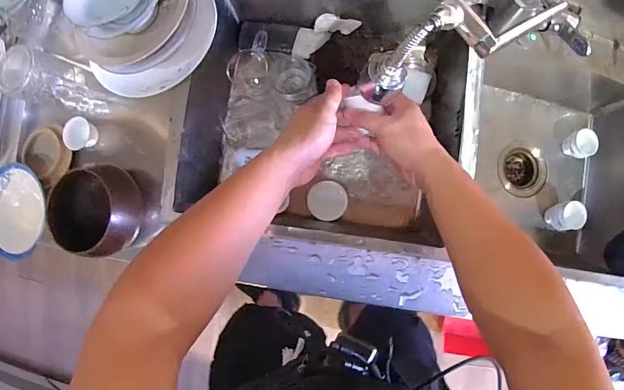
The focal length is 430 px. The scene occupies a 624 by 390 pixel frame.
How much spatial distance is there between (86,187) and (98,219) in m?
0.045

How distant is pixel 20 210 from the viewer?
591 millimetres

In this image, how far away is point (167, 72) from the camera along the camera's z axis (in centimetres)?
59.8

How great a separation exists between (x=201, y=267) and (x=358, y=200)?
49.8 centimetres

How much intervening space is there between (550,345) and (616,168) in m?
0.619

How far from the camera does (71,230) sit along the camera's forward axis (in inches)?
20.83

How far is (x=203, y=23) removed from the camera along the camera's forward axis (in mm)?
593

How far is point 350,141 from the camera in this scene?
0.580 meters

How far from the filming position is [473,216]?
0.402 metres

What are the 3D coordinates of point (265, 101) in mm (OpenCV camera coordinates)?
(-88, -178, 804)

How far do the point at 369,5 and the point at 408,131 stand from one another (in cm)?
38.1

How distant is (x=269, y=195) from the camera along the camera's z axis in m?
0.430

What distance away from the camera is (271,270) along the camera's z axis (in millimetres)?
610

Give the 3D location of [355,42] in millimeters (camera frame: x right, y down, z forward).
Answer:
(77, -286, 769)

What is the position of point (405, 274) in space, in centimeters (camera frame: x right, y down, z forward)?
(13.5, 11.3, 60.7)

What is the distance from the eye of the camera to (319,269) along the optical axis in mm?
606

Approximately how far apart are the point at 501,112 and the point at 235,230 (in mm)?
647
